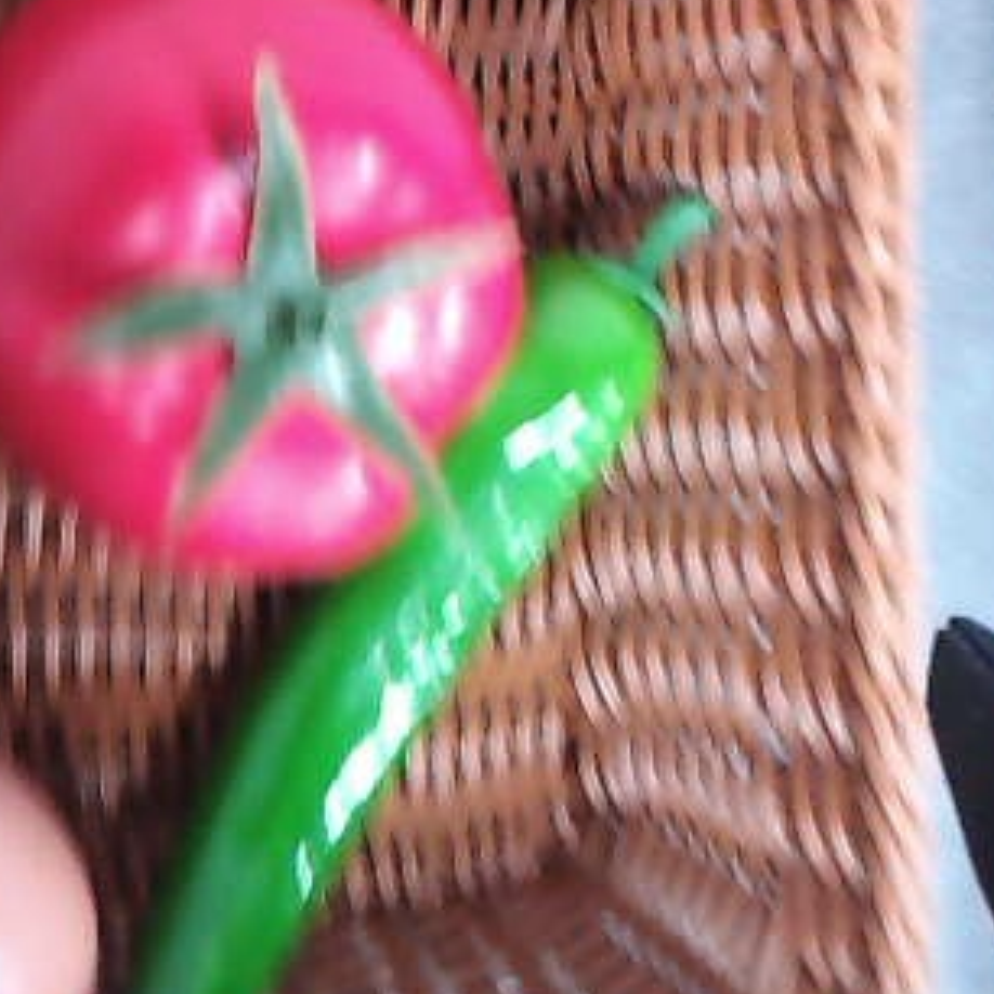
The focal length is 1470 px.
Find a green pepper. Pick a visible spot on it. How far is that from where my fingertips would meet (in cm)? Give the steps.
Where the fingertips would meet: at (403, 668), depth ≈ 12.3 cm
Green pepper: at (378, 651), depth ≈ 22.6 cm
Forward = object depth - fingertip depth = 22.6 - 12.3 = 10.3 cm
Right of the fingertips ≈ -0.3 cm
Down from the fingertips ≈ 2.2 cm
Straight-line distance = sqrt(forward^2 + right^2 + down^2) = sqrt(10.3^2 + (-0.3)^2 + 2.2^2) = 10.5 cm
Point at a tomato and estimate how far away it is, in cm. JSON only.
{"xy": [225, 287], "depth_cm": 17.2}
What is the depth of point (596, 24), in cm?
26.0
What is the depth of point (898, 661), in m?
0.224
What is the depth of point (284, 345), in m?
0.176
